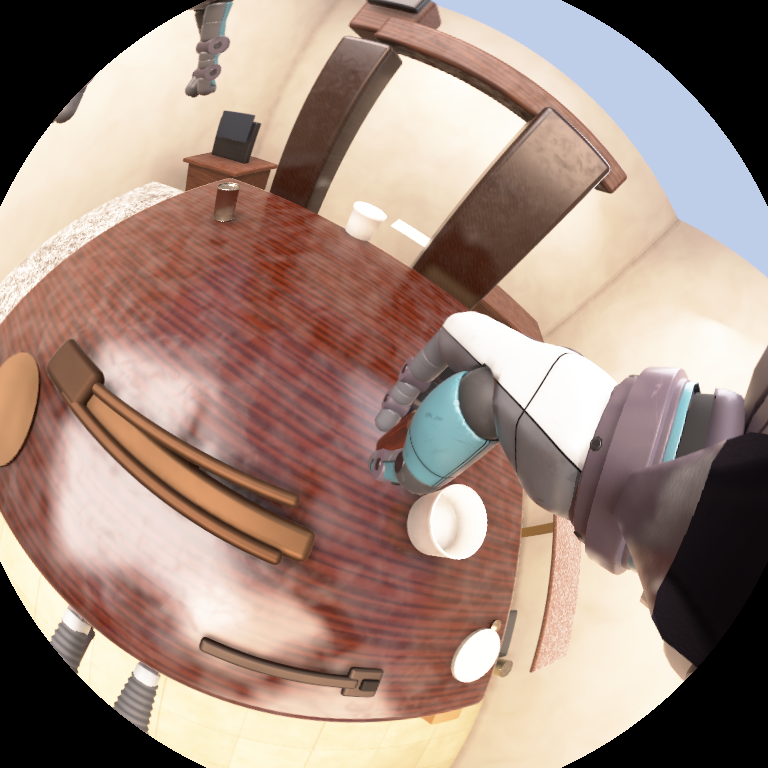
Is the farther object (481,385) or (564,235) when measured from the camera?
(564,235)

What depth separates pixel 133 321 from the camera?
0.254 m

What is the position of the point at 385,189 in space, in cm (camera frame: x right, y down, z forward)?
(1.3, -167.9, 175.6)

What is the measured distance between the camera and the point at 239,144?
896 millimetres

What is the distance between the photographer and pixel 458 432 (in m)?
0.096

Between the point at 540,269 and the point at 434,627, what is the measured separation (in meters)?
2.543

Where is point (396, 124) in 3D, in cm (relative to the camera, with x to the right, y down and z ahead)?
(10.0, -207.0, 127.6)

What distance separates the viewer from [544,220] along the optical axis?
569 millimetres

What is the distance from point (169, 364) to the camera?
26.8 cm

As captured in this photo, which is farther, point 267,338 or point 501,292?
point 501,292

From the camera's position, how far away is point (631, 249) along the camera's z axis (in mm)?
1303

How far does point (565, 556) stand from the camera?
48.4cm

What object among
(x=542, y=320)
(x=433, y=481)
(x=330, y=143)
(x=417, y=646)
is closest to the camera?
(x=433, y=481)

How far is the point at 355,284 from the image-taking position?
54.5 centimetres

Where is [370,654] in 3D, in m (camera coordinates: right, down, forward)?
(-0.018, 0.356, 0.199)

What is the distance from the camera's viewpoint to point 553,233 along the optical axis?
158.3 centimetres

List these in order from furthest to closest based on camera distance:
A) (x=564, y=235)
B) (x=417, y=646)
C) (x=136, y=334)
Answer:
1. (x=564, y=235)
2. (x=136, y=334)
3. (x=417, y=646)

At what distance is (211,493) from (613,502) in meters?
0.309

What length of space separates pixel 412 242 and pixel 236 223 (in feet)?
6.412

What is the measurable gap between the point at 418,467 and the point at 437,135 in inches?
92.01

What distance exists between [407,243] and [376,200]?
50.0 centimetres

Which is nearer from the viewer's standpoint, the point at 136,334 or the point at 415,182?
the point at 136,334

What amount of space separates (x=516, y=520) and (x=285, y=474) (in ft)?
1.504
